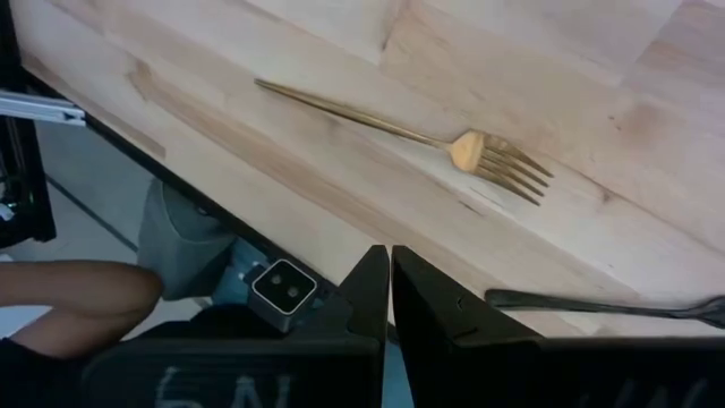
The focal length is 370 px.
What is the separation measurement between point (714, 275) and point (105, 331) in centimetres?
58.3

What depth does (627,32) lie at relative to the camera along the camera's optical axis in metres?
0.17

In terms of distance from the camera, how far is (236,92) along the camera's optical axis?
0.996ft

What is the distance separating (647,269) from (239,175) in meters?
0.31

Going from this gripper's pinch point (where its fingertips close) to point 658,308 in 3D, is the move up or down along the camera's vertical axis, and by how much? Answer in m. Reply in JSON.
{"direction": "down", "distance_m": 0.043}

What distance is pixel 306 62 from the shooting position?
0.854 feet

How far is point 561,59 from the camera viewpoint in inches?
7.36

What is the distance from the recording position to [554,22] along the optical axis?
182 millimetres

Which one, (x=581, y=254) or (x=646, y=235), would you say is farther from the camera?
(x=581, y=254)

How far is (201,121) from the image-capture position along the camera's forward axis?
33.9cm

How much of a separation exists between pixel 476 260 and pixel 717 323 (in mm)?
129

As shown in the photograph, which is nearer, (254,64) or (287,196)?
(254,64)

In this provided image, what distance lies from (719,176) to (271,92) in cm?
27.5

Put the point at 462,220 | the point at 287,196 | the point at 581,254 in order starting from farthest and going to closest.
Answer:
the point at 287,196, the point at 462,220, the point at 581,254

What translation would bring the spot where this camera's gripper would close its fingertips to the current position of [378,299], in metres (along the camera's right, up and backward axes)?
(-0.007, -0.001, 0.037)

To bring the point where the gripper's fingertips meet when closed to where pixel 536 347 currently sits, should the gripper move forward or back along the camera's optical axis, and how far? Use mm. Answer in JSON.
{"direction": "back", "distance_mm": 71}

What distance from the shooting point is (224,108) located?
0.32 metres

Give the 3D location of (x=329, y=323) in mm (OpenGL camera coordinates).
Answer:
(-5, -21, -63)

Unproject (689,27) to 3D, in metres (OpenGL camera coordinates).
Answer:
(0.144, 0.076, -0.160)

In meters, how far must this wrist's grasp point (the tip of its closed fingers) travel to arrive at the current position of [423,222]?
0.16

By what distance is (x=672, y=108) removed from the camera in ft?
0.57

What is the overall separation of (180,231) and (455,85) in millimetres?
394

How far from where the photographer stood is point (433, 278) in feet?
0.27

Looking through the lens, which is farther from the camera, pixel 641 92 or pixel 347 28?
pixel 347 28

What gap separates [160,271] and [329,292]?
0.32 metres

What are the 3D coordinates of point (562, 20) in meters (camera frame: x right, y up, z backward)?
(0.100, 0.089, -0.180)

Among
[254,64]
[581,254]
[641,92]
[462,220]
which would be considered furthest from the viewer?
[254,64]
